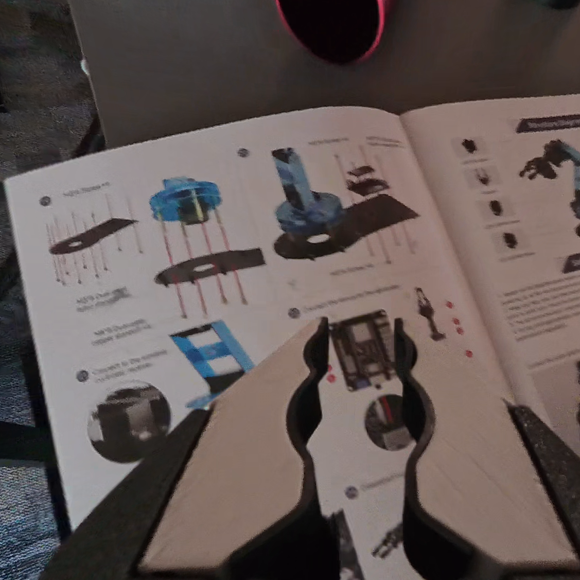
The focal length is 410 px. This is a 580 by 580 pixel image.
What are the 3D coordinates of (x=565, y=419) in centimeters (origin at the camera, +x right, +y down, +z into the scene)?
(14.2, 6.6, 18.2)

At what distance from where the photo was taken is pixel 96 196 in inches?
9.09

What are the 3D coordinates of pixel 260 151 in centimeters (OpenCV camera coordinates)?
(-1.1, -6.8, 23.5)

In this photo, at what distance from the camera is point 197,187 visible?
22.9 cm

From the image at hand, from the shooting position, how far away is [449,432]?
7.8 centimetres

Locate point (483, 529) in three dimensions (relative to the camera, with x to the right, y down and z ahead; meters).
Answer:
(0.031, 0.039, 0.057)

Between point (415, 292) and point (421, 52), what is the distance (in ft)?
0.553

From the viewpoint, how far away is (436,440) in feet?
0.251

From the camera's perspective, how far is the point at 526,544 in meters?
0.053

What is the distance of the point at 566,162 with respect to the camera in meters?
0.252

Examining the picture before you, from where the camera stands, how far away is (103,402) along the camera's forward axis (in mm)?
192

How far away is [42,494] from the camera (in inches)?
44.87

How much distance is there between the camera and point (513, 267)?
217 mm
